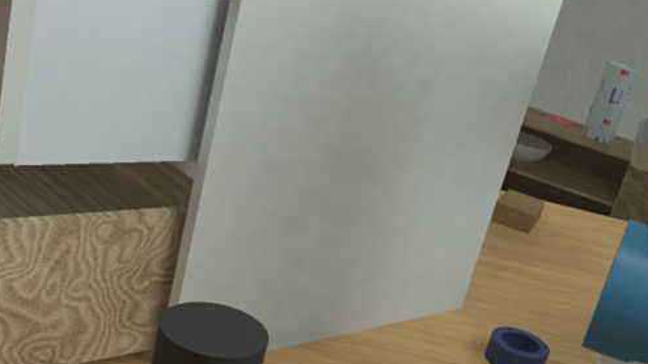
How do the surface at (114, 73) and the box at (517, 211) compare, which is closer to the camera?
The surface at (114, 73).
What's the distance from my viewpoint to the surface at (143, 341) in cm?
Approximately 57.7 cm.
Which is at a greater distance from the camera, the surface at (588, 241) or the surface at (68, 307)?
The surface at (588, 241).
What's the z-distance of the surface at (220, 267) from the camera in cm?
Approximately 57.3 cm.
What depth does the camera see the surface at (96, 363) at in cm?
Approximately 57.2 cm.
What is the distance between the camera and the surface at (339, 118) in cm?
Approximately 59.1 cm.
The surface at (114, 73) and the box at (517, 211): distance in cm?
Approximately 63.5 cm.
